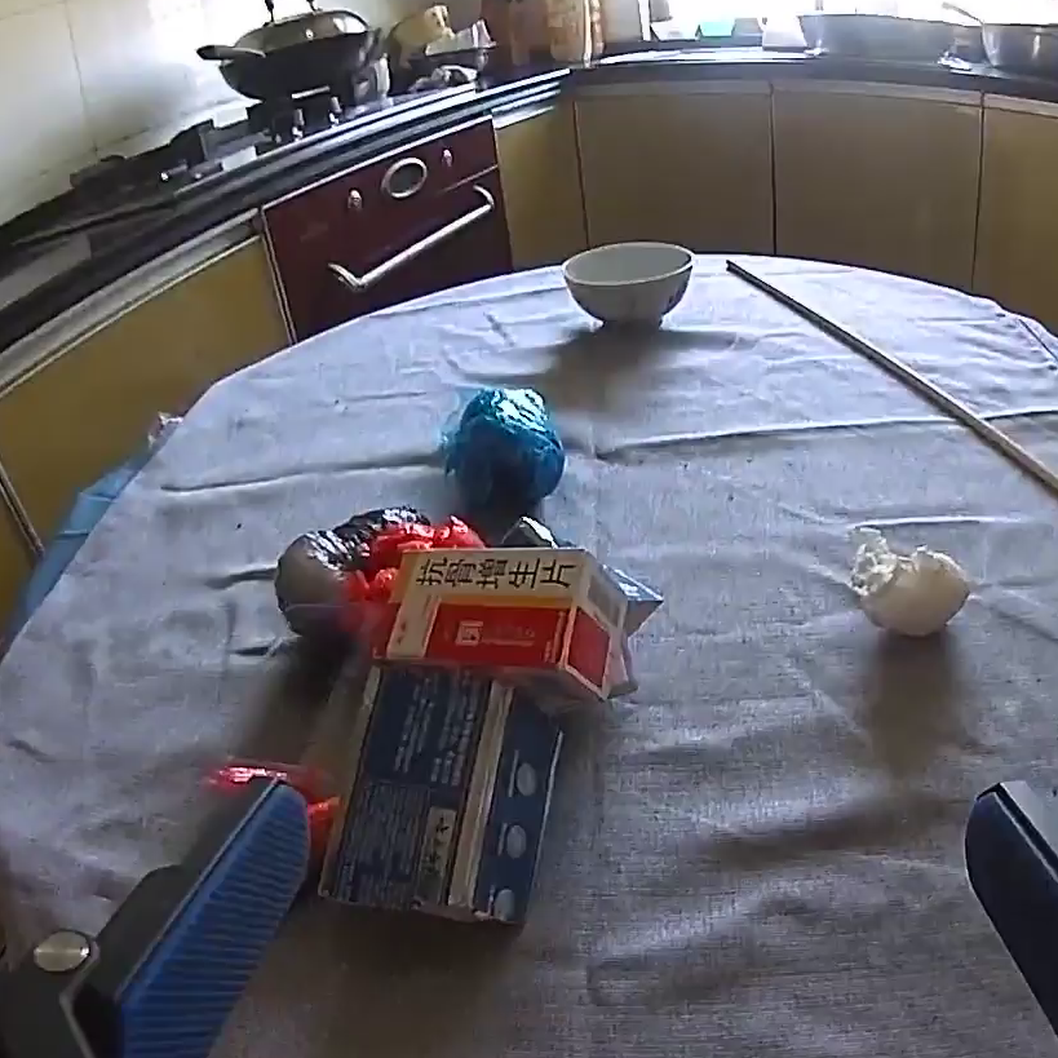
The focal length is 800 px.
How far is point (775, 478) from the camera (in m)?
0.483
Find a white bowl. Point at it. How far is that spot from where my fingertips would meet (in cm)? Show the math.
Where the fingertips would meet: pixel (637, 770), depth: about 12.9 cm
White bowl: pixel (628, 283), depth: about 63.2 cm
Ahead = object depth - fingertip depth = 63.2 - 12.9 = 50.3 cm
Right of the fingertips: about -0.3 cm
Down from the fingertips: about -25.9 cm
Straight-line distance = sqrt(ahead^2 + right^2 + down^2) = sqrt(50.3^2 + (-0.3)^2 + (-25.9)^2) = 56.6 cm
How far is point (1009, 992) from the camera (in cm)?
22.6
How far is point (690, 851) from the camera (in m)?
0.292
